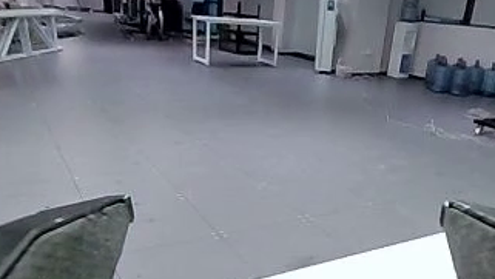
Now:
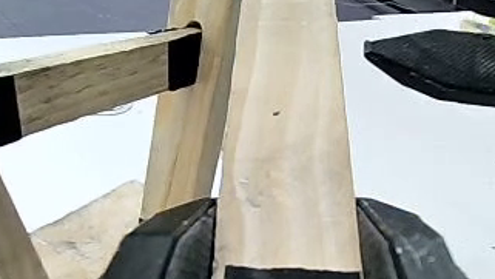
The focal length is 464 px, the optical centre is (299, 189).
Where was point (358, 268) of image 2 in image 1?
out of view
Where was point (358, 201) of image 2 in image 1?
out of view
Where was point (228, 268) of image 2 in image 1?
out of view
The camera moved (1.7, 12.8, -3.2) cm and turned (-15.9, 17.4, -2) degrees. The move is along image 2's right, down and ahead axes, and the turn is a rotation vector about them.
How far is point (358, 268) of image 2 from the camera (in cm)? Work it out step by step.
Same point in image 1: out of view, so can't triangulate
Depth by eye: about 8.7 cm
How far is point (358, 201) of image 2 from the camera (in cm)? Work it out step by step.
Same point in image 1: out of view, so can't triangulate
Depth by eye: about 10.0 cm
